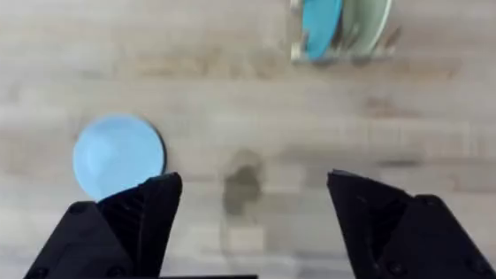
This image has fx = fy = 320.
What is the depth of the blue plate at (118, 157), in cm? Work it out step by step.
Real size ~ 11.8 cm
Edge pixels: (74, 169), (160, 135)
Apparent size = sqrt((160 - 74)**2 + (169 - 135)**2) = 92 px
Distance = focal length * real size / apparent size = 320 * 11.8 / 92 = 41.0 cm
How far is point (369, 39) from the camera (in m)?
0.337
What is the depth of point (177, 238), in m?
0.403
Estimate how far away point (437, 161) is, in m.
0.397
